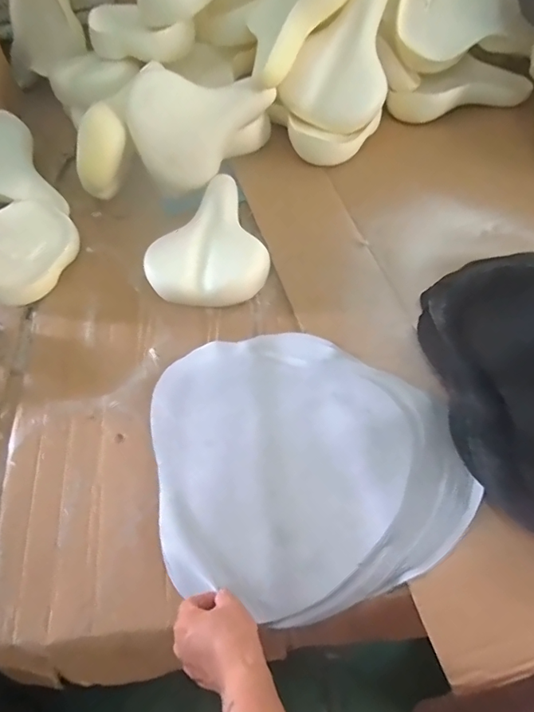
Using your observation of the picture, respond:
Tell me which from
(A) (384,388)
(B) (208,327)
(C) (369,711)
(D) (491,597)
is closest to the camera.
(D) (491,597)

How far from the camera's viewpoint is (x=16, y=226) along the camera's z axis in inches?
30.88

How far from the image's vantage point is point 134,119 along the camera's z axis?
29.14 inches

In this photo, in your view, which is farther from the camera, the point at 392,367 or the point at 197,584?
the point at 392,367

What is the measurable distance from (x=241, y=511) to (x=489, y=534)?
28.8 cm

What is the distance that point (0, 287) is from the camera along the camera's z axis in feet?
2.441

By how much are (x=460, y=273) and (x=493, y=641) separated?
17.88 inches

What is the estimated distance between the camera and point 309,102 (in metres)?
0.807

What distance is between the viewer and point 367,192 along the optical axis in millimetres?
849

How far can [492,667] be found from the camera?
1.601 ft

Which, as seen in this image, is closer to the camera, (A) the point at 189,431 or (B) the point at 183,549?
(B) the point at 183,549

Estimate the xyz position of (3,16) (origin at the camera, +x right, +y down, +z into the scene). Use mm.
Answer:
(-556, -717, 1012)

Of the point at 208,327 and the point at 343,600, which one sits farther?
the point at 208,327

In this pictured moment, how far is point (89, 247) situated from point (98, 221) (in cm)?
6.1

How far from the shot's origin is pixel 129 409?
0.671 metres

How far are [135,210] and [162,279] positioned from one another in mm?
216

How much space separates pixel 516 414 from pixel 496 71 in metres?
0.662

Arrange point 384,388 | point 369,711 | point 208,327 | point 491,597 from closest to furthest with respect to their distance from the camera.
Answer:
1. point 491,597
2. point 384,388
3. point 208,327
4. point 369,711

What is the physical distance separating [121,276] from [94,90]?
349 millimetres

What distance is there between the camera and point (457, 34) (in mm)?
785

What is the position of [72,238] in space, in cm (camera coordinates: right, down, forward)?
(-32.8, -19.8, 80.8)

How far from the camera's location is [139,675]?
1.784ft

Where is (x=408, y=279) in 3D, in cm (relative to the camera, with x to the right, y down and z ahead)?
(21.8, -11.7, 73.8)
